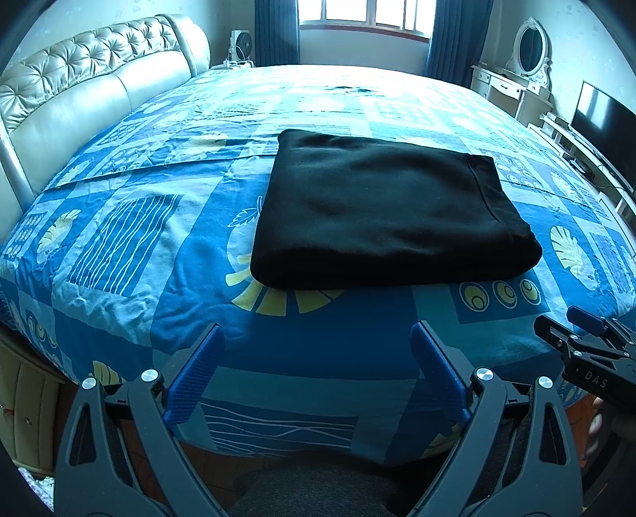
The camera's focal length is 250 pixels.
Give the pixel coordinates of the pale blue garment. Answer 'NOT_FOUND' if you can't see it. NOT_FOUND
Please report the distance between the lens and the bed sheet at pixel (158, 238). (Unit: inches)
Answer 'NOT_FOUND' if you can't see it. 9.5 inches
